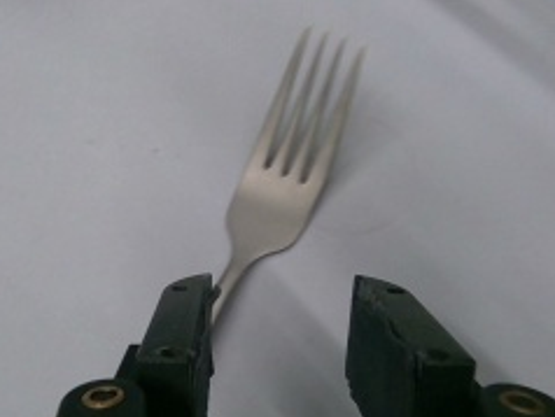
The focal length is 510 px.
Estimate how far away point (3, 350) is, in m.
0.150
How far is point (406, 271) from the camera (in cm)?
14.1
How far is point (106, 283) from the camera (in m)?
0.152
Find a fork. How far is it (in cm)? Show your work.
Position in the image: (294, 154)
Edge pixels: (247, 168), (318, 197)
Size in the image = √((318 − 247)² + (197 − 168)²) = 77 px
Physical size ≈ 2.4 cm
Distance from the camera = focal length × physical size / size in the image = 510 × 2.4 / 77 = 15.9 cm
